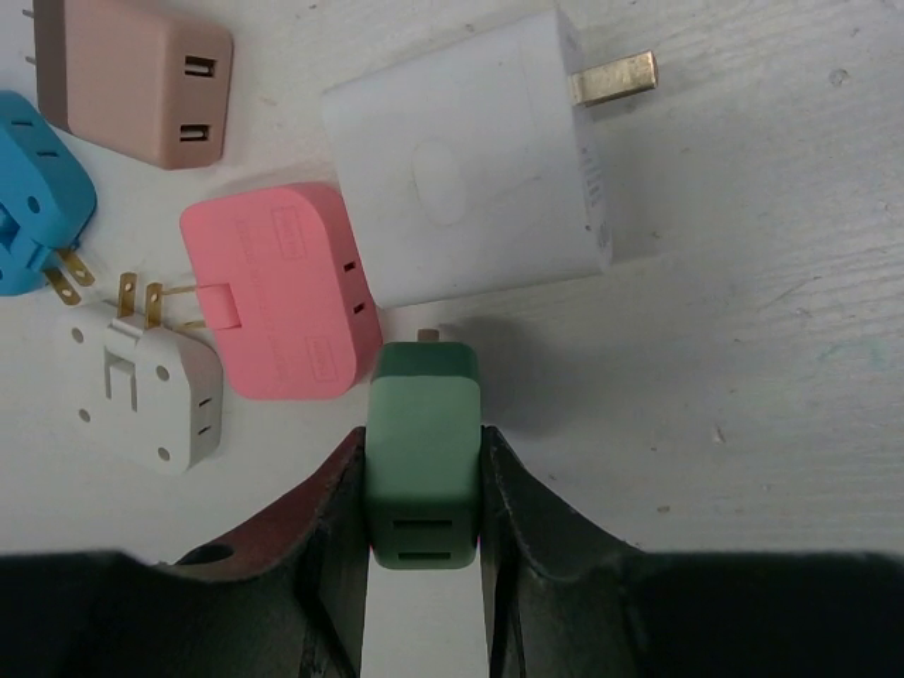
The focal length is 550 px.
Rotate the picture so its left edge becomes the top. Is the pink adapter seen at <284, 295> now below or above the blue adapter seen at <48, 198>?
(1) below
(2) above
1
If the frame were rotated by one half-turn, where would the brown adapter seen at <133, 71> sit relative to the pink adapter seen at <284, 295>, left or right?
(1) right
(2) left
1
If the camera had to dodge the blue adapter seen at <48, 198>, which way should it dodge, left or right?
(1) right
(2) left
1
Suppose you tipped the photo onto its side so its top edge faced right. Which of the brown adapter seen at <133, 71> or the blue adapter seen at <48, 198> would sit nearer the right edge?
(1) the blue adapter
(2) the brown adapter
2
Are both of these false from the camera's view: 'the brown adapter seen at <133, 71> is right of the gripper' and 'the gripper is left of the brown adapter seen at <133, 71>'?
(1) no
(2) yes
2
